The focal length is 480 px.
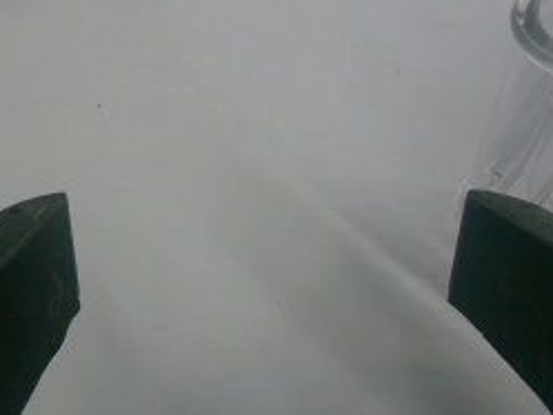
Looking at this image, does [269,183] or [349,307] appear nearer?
[349,307]

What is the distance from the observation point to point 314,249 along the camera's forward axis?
0.480ft

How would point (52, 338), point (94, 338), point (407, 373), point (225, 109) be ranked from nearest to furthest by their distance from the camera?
point (52, 338)
point (407, 373)
point (94, 338)
point (225, 109)

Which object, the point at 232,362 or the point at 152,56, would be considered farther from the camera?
the point at 152,56

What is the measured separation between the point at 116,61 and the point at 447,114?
128 millimetres

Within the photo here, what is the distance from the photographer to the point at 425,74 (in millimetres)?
162

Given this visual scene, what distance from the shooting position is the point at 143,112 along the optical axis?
18.1 cm

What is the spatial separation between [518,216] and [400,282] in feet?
0.18

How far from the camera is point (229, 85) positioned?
17.7cm

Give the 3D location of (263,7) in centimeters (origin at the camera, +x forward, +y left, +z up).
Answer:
(18.8, 0.6, 7.6)

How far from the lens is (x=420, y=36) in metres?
0.17

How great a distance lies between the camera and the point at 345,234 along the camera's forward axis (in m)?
0.15

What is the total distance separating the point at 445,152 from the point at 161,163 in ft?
0.31

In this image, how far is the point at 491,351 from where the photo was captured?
12.7 cm

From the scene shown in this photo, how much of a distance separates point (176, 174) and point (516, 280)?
0.11 meters

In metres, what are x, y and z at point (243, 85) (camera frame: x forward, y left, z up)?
(0.176, 0.012, 0.044)

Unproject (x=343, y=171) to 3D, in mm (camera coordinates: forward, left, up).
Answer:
(155, -20, 11)

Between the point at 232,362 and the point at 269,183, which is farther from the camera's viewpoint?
the point at 269,183

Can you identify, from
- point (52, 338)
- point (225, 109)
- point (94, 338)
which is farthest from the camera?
point (225, 109)

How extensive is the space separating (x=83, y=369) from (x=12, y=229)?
0.267ft

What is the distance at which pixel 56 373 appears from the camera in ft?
0.48

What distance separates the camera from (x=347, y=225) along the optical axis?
0.15 metres
